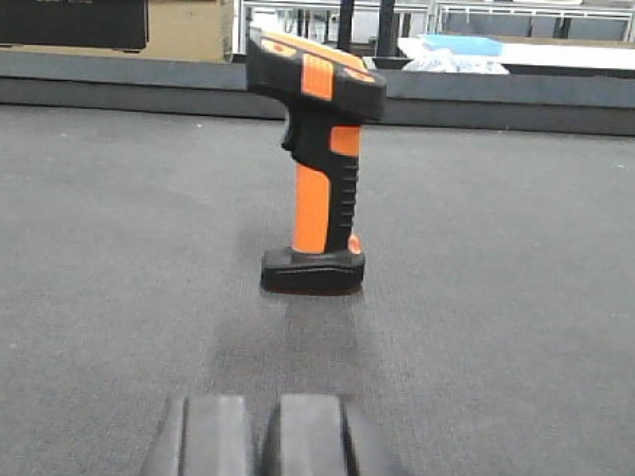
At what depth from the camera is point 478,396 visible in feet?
1.378

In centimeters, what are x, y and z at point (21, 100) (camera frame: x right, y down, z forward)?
(-46.0, -21.4, 109.6)

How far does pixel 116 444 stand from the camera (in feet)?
1.148

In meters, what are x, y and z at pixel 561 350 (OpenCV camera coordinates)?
(0.158, 0.074, 0.479)

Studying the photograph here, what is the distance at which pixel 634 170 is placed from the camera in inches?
36.14

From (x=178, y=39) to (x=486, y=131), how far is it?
485 millimetres

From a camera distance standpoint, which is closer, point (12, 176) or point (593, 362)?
point (593, 362)

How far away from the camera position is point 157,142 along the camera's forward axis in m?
0.926

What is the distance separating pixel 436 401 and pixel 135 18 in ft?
2.840

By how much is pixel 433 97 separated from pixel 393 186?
33.5cm

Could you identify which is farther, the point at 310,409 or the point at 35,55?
the point at 35,55

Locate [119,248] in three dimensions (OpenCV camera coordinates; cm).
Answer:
(-16.4, 1.0, 58.8)

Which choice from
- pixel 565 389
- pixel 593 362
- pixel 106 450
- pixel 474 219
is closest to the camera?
pixel 106 450

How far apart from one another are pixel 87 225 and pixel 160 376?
267mm

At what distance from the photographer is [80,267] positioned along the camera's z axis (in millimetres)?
549

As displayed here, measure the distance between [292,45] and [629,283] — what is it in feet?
1.074

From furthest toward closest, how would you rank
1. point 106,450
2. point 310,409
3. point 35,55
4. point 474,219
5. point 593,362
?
1. point 35,55
2. point 474,219
3. point 593,362
4. point 106,450
5. point 310,409

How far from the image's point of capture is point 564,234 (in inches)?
27.06

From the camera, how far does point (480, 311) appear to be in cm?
52.4

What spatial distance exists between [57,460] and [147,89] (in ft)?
2.729

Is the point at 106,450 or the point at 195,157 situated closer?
the point at 106,450

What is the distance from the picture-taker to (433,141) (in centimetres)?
101.6

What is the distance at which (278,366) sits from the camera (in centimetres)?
43.1
